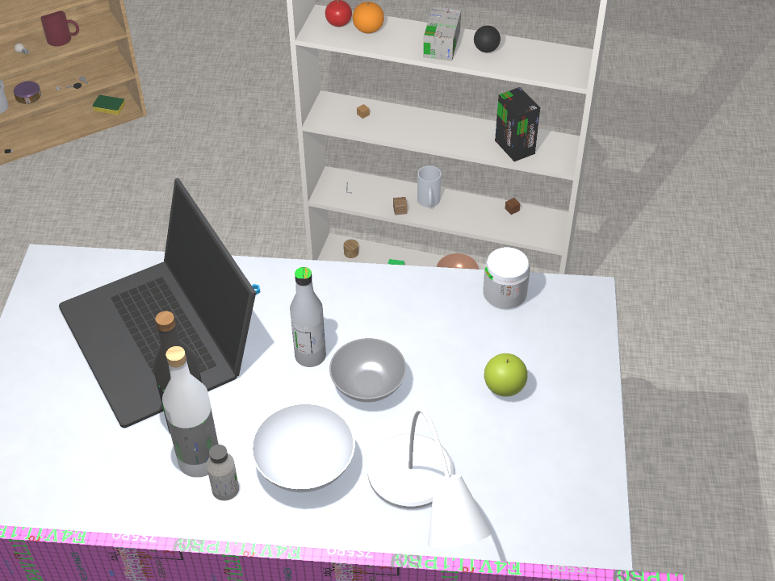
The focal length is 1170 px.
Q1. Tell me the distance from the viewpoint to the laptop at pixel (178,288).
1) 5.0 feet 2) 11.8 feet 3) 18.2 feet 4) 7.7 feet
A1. 4)

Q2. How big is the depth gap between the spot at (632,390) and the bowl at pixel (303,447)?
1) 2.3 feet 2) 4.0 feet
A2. 2)

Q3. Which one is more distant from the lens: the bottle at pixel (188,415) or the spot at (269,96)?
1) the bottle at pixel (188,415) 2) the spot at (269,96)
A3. 2)

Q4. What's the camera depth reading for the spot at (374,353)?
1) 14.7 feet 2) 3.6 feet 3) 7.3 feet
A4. 3)

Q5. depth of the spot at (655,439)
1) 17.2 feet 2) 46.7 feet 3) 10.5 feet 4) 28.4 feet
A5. 3)

